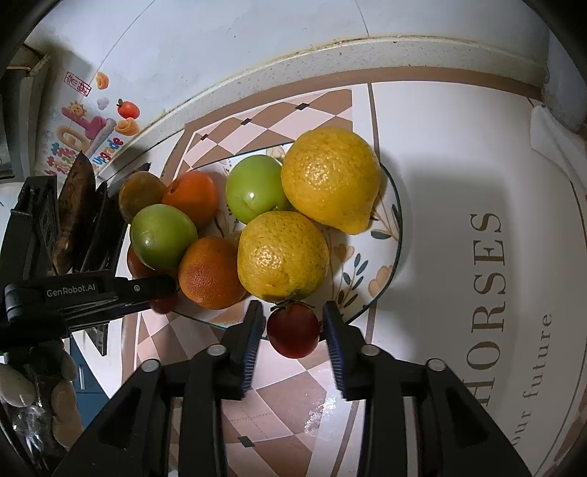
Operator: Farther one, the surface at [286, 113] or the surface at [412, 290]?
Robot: the surface at [286, 113]
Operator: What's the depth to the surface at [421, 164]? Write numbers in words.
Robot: fifteen centimetres
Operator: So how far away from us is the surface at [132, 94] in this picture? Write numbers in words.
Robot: twenty-seven centimetres
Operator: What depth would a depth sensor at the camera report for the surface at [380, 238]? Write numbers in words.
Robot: fourteen centimetres
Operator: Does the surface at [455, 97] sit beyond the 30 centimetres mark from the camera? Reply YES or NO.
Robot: NO
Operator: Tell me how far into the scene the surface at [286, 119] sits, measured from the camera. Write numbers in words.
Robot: twenty-three centimetres
